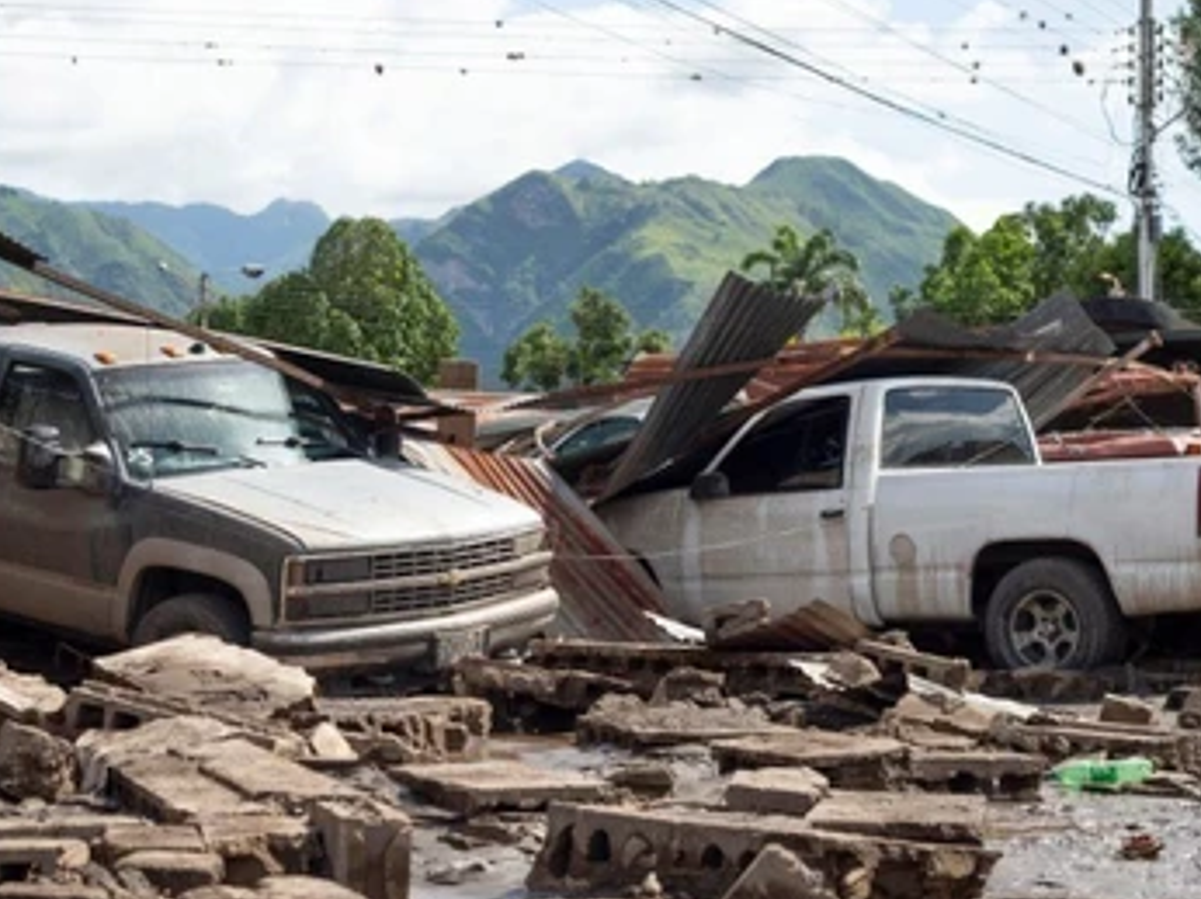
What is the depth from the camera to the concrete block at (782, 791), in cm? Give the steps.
Edges: (723, 792), (828, 791)
Physical size across the view ≈ 34.6 cm
Apparent size = √((828 - 723)² + (792 - 791)²) = 105 px
Focal length ≈ 2310 px
Distance from the camera = focal length · physical size / apparent size = 2310 · 34.6 / 105 = 761.2 cm
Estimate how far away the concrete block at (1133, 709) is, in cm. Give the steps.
Edges: (1099, 707), (1160, 713)
Physical size across the view ≈ 27.6 cm
Apparent size = √((1160 - 1099)² + (713 - 707)²) = 61 px
Distance from the camera = focal length · physical size / apparent size = 2310 · 27.6 / 61 = 1045.2 cm
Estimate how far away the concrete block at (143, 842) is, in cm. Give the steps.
Edges: (91, 850), (203, 836)
Physical size across the view ≈ 32.0 cm
Apparent size = √((203 - 91)² + (850 - 836)²) = 113 px
Distance from the camera = focal length · physical size / apparent size = 2310 · 32.0 / 113 = 654.2 cm
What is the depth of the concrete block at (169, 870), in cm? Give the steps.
Edges: (114, 868), (224, 868)
Physical size across the view ≈ 30.1 cm
Apparent size = 224 - 114 = 110 px
Distance from the camera = focal length · physical size / apparent size = 2310 · 30.1 / 110 = 632.1 cm
